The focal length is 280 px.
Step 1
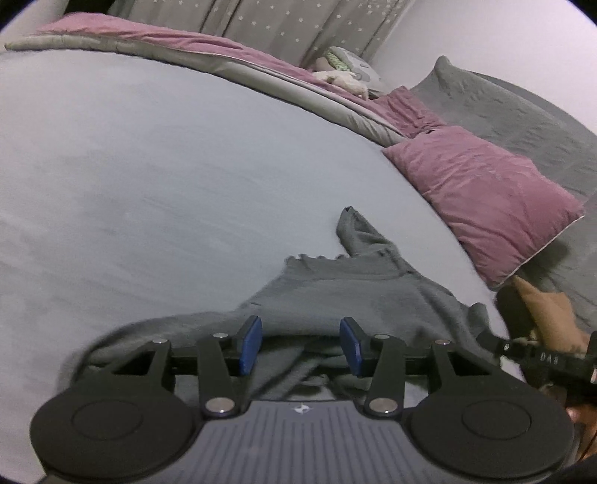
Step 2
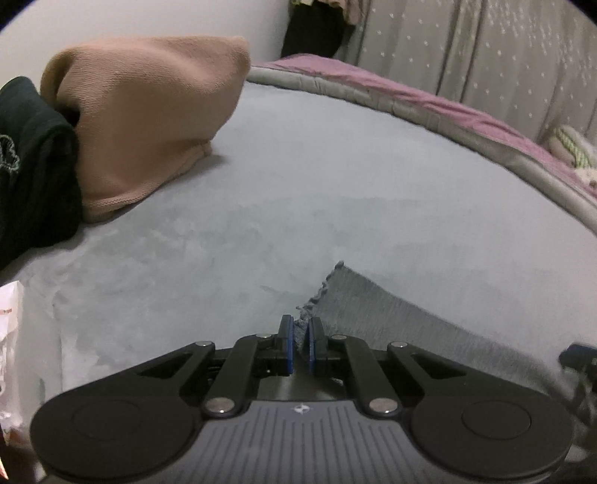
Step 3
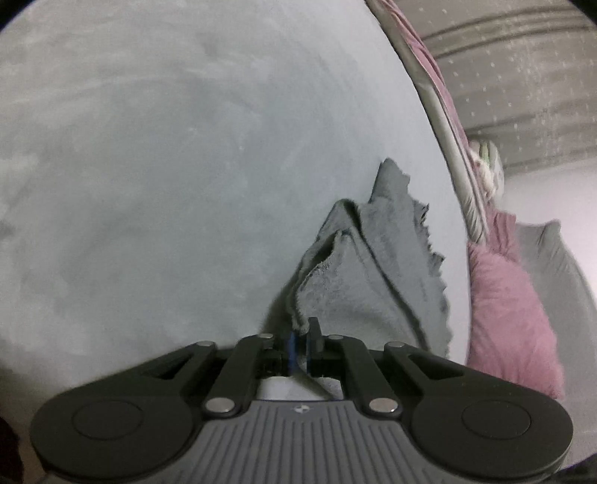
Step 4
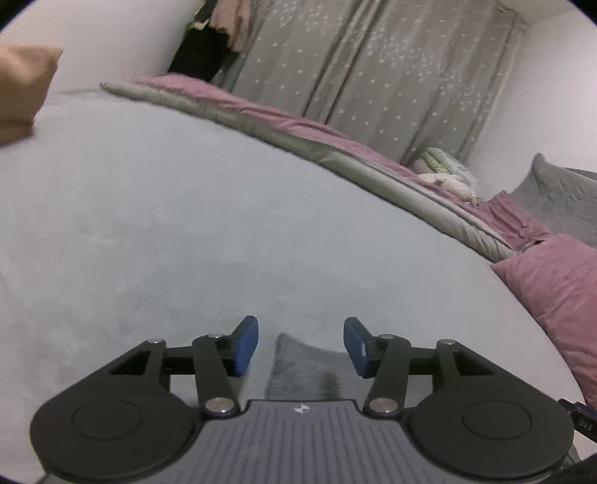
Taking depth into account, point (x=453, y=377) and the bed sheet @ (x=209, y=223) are 27 cm apart.
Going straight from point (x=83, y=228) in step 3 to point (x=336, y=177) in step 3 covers 20 cm.
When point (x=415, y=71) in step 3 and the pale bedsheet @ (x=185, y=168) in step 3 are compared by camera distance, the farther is point (x=415, y=71) in step 3.
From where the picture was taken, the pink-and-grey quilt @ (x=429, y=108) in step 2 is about 67 cm away.
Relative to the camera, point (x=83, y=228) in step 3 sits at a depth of 9 cm.
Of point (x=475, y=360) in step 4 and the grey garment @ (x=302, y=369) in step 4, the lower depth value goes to point (x=475, y=360) in step 4.
